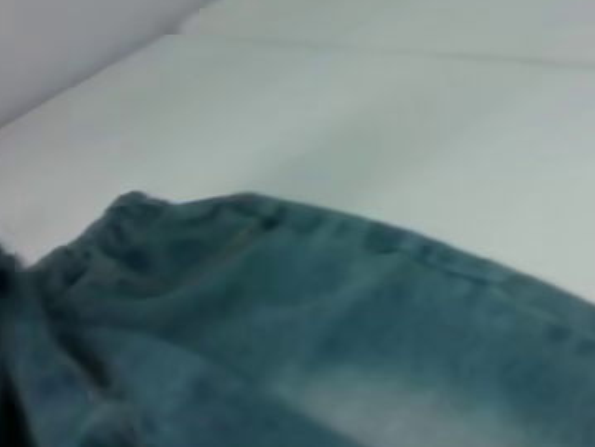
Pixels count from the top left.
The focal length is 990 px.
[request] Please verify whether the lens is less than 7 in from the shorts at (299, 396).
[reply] no
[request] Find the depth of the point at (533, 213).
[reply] about 17.8 in
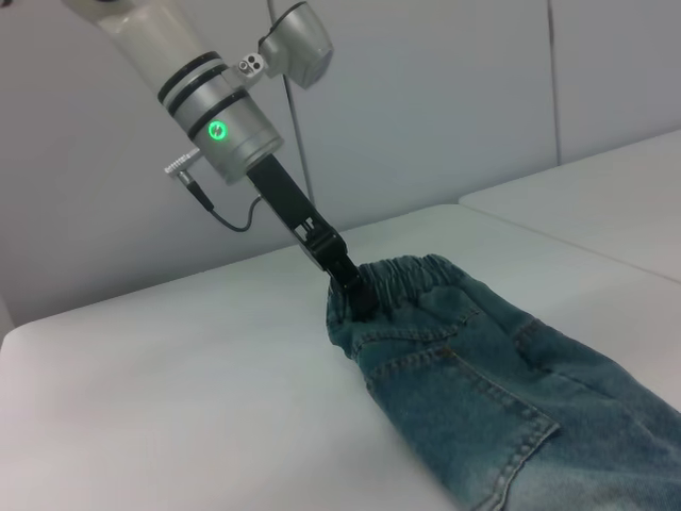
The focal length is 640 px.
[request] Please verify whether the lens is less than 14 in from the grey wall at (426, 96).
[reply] no
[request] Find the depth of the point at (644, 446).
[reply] about 13.5 in
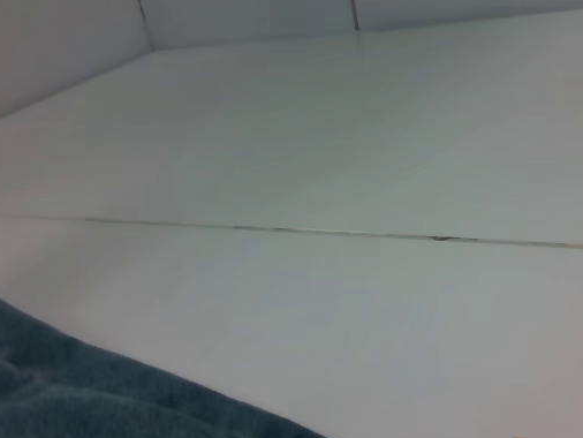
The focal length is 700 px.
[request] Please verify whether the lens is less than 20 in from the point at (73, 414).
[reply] yes
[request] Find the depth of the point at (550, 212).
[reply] about 15.7 in
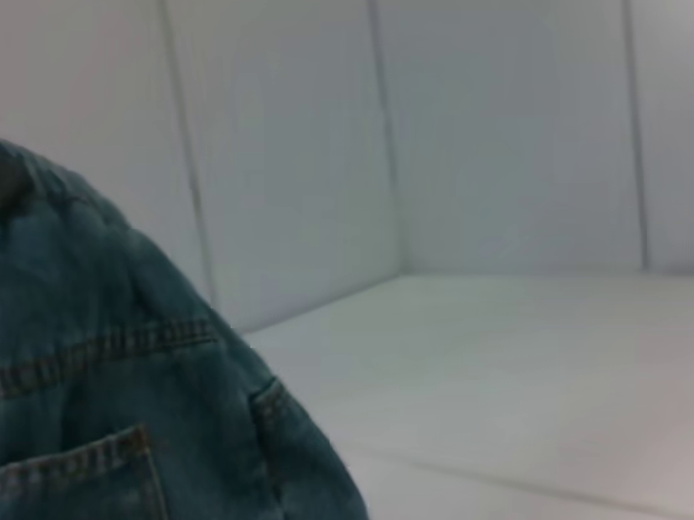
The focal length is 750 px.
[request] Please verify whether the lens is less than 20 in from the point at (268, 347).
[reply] no
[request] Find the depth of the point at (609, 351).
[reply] about 26.9 in
